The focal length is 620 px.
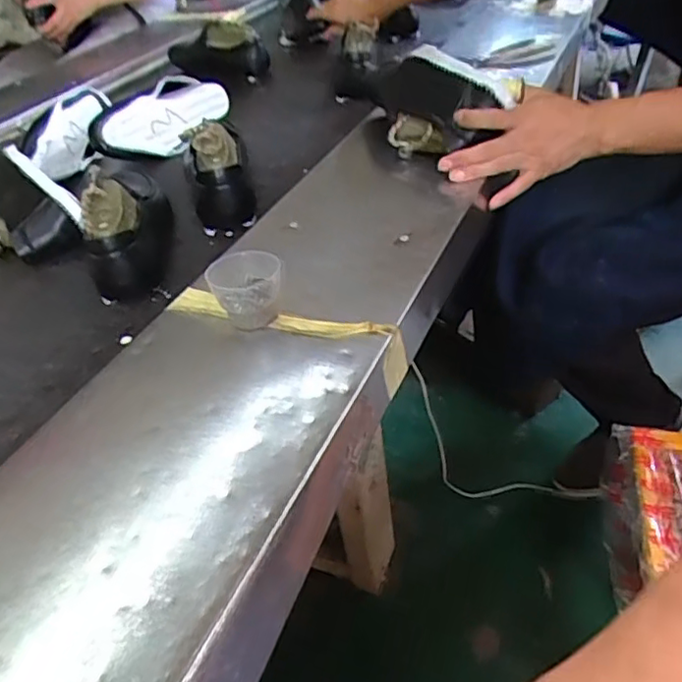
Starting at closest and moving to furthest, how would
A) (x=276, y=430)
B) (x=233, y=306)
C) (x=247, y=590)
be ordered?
(x=247, y=590), (x=276, y=430), (x=233, y=306)

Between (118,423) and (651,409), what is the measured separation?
3.141ft

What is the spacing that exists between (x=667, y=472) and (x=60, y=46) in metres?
1.708

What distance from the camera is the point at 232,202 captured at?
755 mm

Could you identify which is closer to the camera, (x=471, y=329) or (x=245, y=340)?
(x=245, y=340)

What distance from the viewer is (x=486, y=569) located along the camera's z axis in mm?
1055

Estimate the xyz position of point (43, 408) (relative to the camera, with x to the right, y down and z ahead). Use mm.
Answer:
(-268, 61, 562)

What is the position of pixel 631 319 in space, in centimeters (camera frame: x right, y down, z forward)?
(40.5, -2.9, 86.9)

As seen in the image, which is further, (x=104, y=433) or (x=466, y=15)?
(x=466, y=15)

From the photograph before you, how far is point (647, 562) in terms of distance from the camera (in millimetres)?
587

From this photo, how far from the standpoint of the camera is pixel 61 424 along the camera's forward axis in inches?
19.07

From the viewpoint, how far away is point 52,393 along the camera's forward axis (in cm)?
57.7

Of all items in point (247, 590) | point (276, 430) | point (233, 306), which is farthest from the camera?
point (233, 306)

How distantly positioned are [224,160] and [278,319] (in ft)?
0.968

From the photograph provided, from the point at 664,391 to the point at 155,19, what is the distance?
1568mm

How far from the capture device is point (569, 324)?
87.6 cm

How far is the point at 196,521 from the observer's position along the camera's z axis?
40.5cm

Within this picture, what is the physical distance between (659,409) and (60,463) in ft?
3.318

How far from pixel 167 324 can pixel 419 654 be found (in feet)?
2.275

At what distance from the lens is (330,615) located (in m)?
0.992

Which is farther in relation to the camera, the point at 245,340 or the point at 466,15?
the point at 466,15

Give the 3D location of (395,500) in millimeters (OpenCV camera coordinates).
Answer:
(99, 290, 1130)

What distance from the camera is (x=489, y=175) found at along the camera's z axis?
0.707 meters
